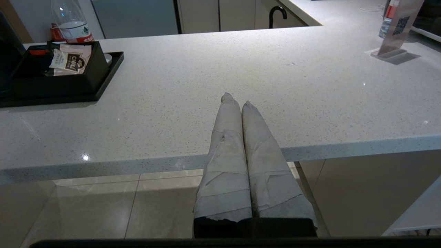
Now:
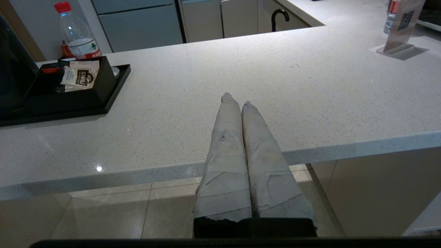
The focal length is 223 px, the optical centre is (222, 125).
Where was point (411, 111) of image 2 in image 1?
[401, 114]
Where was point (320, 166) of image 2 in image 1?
[308, 164]
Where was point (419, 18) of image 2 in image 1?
[413, 24]
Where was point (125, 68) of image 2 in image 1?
[118, 56]
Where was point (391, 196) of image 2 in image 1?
[375, 197]
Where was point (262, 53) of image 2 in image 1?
[258, 49]
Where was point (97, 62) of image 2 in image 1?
[89, 47]
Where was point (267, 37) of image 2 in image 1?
[264, 33]
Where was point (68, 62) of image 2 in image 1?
[58, 45]
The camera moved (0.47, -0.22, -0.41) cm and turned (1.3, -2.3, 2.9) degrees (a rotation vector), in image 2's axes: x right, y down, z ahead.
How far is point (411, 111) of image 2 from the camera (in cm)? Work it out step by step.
Same point in image 1: (401, 114)
Lens distortion: small
With the camera's turn undone = (401, 114) rotated by (-1.3, 2.3, -2.9) degrees = (415, 109)
Disparity in x = 415 - 411 = 4 px, too small to triangulate
Depth by eye ≈ 40.9 cm
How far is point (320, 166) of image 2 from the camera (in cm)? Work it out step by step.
Same point in image 1: (308, 164)
Lens distortion: small
With the camera's turn undone = (308, 164) rotated by (-1.3, 2.3, -2.9) degrees = (321, 165)
Disparity in x = 321 - 320 = 1 px, too small to triangulate
Depth by eye ≈ 122.3 cm
